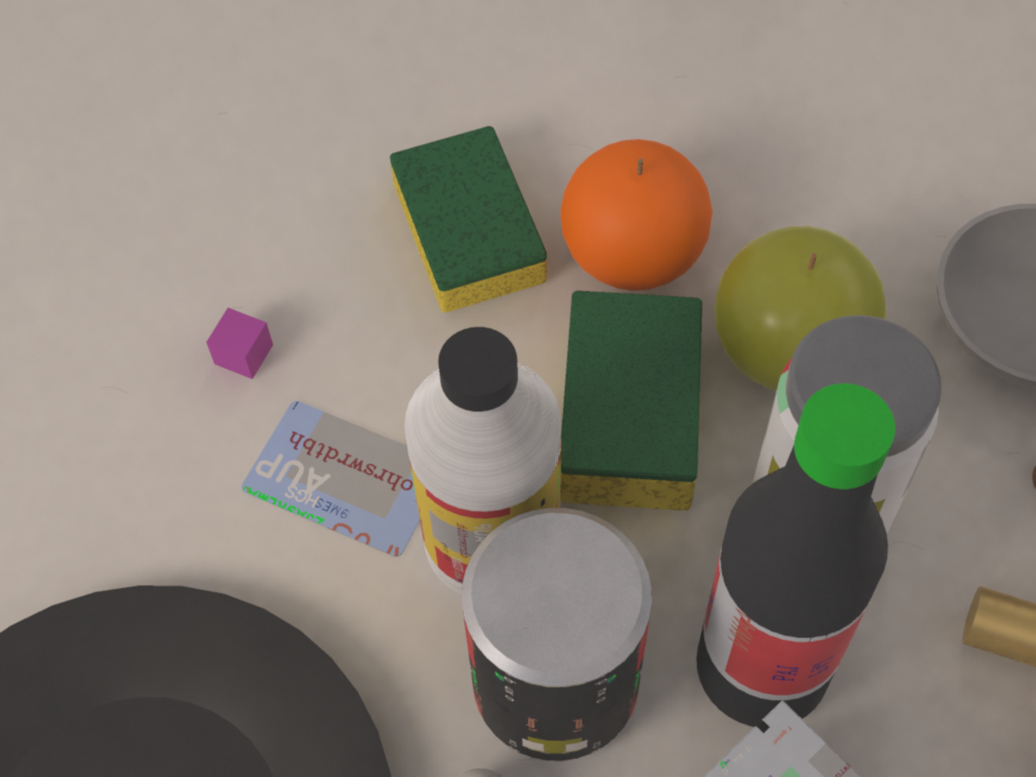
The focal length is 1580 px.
Euclidean distance the card at 338,478 to the bottle at 799,562: 10.7 inches
grip width for the cube at 240,343: 1.1 inches
the sponge at 469,218 breadth: 2.3 inches
real length of the sponge at 469,218: 3.6 inches
